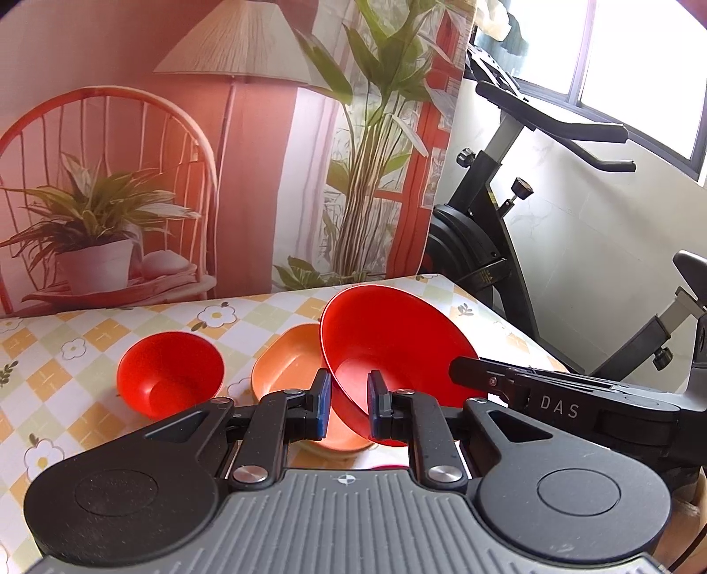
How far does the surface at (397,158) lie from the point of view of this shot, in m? 0.650 metres from the camera.
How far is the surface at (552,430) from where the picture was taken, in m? It's 0.070 metres away.
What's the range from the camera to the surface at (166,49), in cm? Roughly 29.4 centimetres.
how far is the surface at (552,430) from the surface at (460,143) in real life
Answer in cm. 120.2 centimetres or so.
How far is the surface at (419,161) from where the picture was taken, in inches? I'd say 26.8 inches.
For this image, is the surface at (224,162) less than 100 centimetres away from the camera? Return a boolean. true
